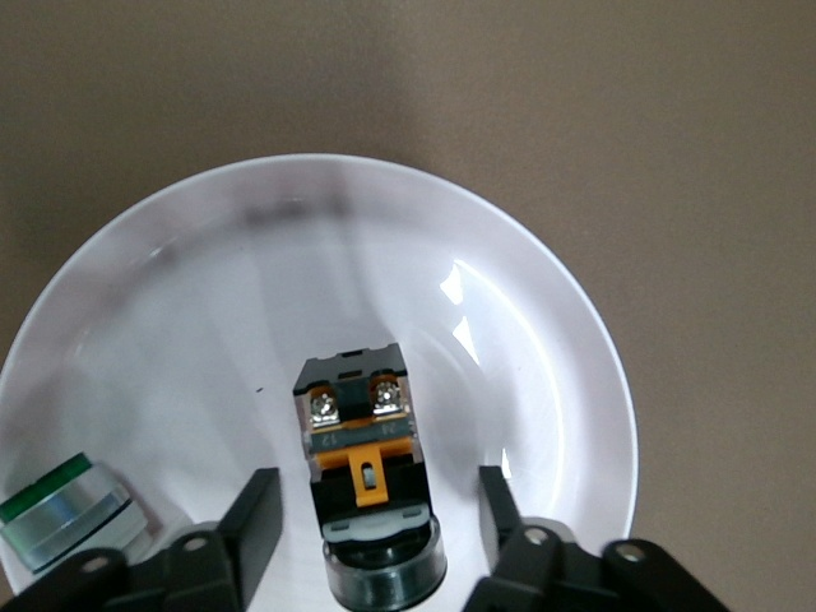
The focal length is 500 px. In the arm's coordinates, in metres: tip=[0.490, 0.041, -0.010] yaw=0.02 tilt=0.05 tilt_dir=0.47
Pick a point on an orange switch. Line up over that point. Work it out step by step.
Orange switch: pixel (364, 459)
Going straight down, the gripper lands at: (378, 487)
Error right in the picture ≈ -0.002 m
Error up in the picture ≈ 0.025 m
Picture right, in the arm's axes = (cos(yaw), sin(yaw)) = (cos(0.02), sin(0.02)) = (1.000, 0.020)
Picture up, in the arm's axes = (-sin(yaw), cos(yaw)) = (-0.020, 1.000)
Move = error right × picture right + error up × picture up = -0.002 × (1.000, 0.020) + 0.025 × (-0.020, 1.000) = (-0.003, 0.025) m
Target = tip + move = (0.490, 0.041) + (-0.003, 0.025) = (0.487, 0.066) m
Length of the move = √((-0.003)² + 0.025²) = 0.025 m
Lined up already (within 0.02 m)? 0.025 ≥ 0.02, so no
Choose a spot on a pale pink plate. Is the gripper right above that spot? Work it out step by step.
Pale pink plate: pixel (561, 293)
Going straight down, the gripper lands at: (378, 487)
Error right in the picture ≈ 0.054 m
Error up in the picture ≈ 0.065 m
Picture right, in the arm's axes = (cos(yaw), sin(yaw)) = (cos(0.02), sin(0.02)) = (1.000, 0.020)
Picture up, in the arm's axes = (-sin(yaw), cos(yaw)) = (-0.020, 1.000)
Move = error right × picture right + error up × picture up = 0.054 × (1.000, 0.020) + 0.065 × (-0.020, 1.000) = (0.053, 0.066) m
Target = tip + move = (0.490, 0.041) + (0.053, 0.066) = (0.543, 0.107) m
Length of the move = √(0.053² + 0.066²) = 0.085 m
Lined up (within 0.02 m)? 0.085 ≥ 0.02, so no
